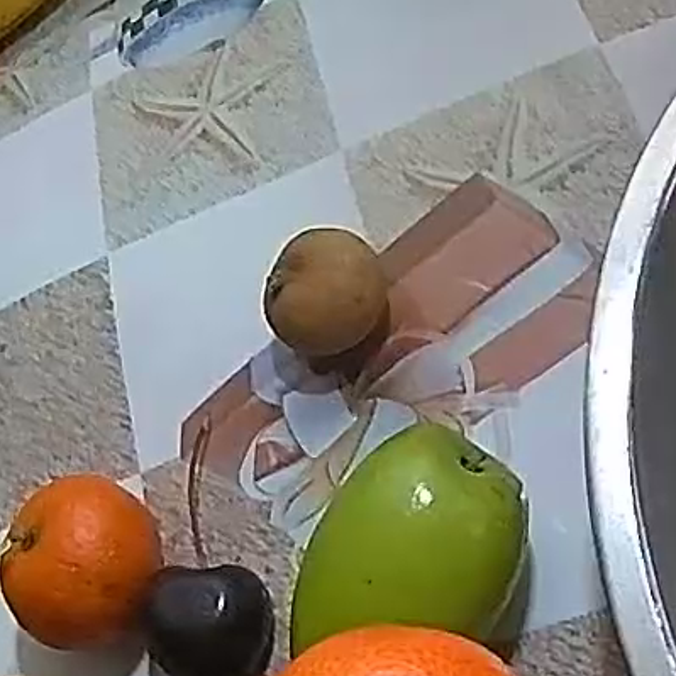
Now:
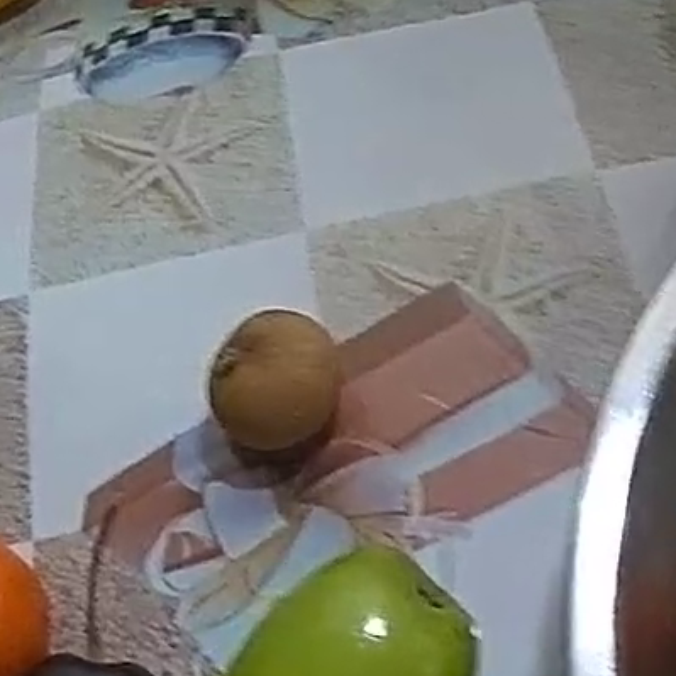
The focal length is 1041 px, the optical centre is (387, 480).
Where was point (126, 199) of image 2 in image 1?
[179, 153]
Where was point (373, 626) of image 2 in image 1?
[420, 495]
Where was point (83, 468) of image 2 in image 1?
[175, 401]
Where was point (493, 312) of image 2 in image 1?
[519, 194]
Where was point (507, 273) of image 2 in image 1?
[527, 156]
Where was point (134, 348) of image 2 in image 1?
[205, 286]
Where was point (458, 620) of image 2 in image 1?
[500, 481]
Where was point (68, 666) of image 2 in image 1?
[176, 576]
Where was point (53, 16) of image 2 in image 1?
out of view
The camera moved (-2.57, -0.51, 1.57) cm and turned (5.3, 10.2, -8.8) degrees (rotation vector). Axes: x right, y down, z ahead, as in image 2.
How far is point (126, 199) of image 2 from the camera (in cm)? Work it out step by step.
In image 1: (179, 153)
Lens distortion: too large to triangulate
Depth ~ 24.1 cm
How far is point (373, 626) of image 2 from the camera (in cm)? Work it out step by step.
In image 1: (420, 495)
Lens distortion: small
Corrected for the turn = (420, 495) rotated by (-5.3, -10.2, 8.8) degrees = (224, 583)
Parallax in x = 224 - 373 = -149 px
Pixels from centre = 224 - 387 = -163 px
Depth = (focal length * move right - pixels from centre * move ahead) / parallax = (1041 * (-2.57) - (-163) * 1.57) / (-149) = (-2675.37 - (-255.91)) / (-149) = -2419.46 / (-149) = 16.2 cm
